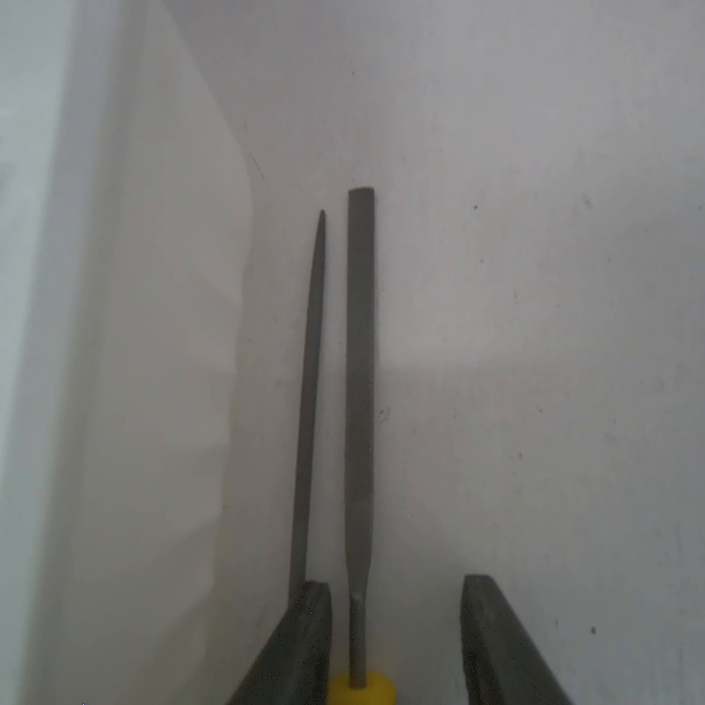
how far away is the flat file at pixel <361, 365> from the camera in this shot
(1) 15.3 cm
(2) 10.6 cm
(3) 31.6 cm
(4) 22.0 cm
(2) 10.6 cm

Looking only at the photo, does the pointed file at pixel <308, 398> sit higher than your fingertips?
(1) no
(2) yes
(2) yes

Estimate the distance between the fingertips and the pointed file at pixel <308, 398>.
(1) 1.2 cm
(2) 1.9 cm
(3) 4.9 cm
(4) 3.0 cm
(3) 4.9 cm

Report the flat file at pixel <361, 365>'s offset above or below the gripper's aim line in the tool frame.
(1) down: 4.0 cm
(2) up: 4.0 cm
(2) up: 4.0 cm

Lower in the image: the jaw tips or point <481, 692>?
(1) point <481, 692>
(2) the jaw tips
(1) point <481, 692>

